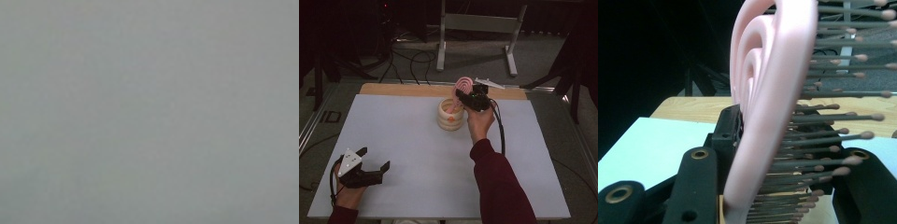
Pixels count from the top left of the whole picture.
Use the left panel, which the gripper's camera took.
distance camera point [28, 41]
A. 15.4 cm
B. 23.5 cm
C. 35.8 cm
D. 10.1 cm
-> B
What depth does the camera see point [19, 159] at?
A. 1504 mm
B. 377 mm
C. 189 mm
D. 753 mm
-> C
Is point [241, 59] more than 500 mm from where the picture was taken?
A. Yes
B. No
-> B
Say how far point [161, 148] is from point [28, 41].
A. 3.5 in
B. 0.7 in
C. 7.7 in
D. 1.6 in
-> A
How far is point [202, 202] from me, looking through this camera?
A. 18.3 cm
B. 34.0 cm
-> A
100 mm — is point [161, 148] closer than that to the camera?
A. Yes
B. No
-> B
